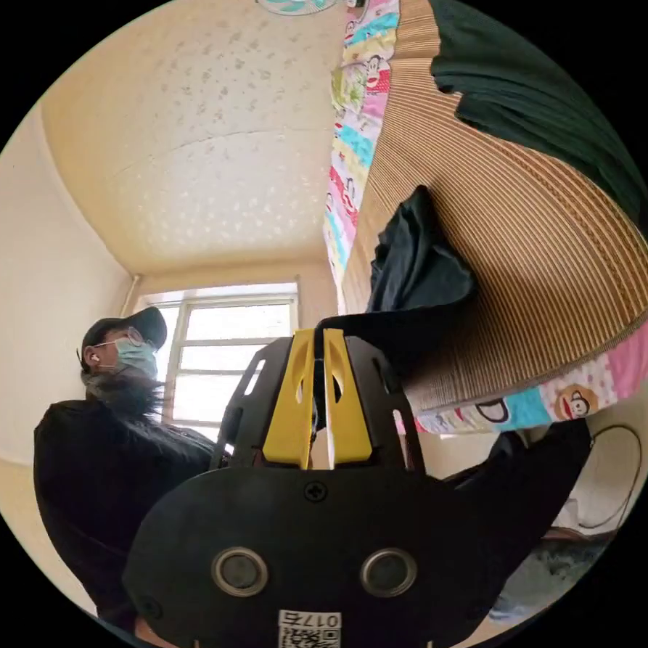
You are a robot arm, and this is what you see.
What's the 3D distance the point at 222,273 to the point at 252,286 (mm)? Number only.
425
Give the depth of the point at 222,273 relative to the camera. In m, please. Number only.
2.122
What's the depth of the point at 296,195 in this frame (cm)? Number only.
151.0
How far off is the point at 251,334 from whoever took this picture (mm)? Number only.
2124
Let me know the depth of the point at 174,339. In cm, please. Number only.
194.4
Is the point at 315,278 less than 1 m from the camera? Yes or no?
No.
